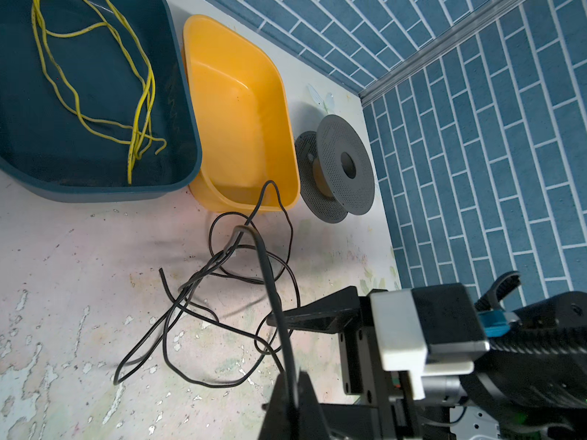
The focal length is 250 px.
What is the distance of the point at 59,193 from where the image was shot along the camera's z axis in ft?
0.63

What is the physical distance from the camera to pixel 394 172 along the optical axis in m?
0.80

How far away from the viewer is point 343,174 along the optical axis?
0.50 m

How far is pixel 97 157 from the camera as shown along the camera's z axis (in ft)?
0.88

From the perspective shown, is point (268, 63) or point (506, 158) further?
point (506, 158)

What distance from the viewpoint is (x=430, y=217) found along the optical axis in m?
0.73

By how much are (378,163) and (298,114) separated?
398 mm

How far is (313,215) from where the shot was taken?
50.6 centimetres

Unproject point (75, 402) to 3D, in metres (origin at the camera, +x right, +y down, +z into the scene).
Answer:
(-0.198, 0.154, 0.209)

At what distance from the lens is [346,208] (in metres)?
0.47

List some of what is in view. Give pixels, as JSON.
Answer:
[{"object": "black cable", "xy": [270, 283]}]

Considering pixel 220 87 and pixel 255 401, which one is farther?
pixel 220 87

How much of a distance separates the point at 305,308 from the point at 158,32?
0.35 m

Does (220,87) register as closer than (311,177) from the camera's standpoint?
Yes

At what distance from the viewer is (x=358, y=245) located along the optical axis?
1.980 ft

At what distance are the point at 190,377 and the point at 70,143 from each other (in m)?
0.27

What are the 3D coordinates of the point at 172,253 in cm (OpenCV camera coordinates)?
(-14.9, 3.9, 30.0)

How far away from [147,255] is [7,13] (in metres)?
0.25
